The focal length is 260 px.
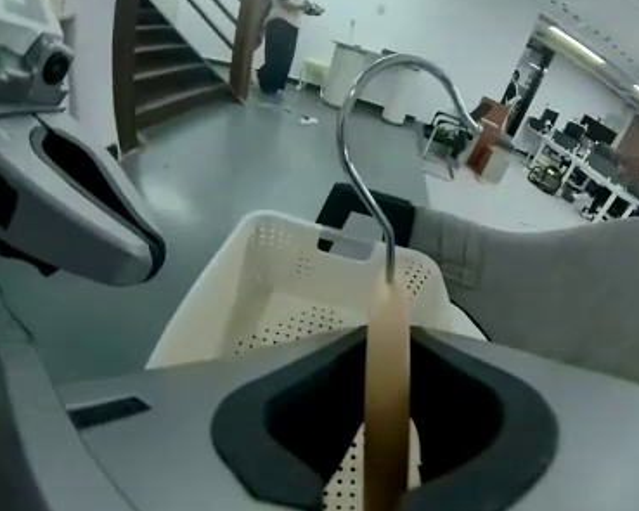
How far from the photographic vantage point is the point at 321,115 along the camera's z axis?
2538 mm

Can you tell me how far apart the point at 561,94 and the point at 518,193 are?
276.6 centimetres

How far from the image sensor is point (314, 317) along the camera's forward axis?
0.40 m

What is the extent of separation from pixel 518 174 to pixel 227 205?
4.24 metres

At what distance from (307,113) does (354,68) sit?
809 mm

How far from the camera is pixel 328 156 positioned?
195.6cm

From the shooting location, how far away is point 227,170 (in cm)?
159.4

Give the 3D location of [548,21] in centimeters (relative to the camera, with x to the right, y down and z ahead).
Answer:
(305.5, -327.4, 181.0)

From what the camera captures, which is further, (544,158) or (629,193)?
(544,158)

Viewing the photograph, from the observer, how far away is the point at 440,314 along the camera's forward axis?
0.29 metres

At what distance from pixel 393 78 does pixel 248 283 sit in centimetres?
325.4

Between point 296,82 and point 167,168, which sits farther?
point 296,82

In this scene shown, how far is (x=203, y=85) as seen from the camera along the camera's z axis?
2059 mm

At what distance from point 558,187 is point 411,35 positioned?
10.861ft

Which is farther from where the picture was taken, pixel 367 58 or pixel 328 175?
pixel 367 58

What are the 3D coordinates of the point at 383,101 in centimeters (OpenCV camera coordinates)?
(73.1, -193.0, 284.8)

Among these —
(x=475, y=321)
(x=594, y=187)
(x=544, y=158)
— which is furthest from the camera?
(x=544, y=158)

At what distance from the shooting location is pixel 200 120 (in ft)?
6.33

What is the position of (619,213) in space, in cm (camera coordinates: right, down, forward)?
(435.0, -39.7, 223.7)

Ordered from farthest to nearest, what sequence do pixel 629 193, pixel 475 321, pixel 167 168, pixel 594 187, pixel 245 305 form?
pixel 594 187 → pixel 629 193 → pixel 167 168 → pixel 245 305 → pixel 475 321

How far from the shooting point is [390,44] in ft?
7.94

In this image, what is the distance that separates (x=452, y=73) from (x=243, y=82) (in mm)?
2419

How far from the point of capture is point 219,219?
1321 millimetres
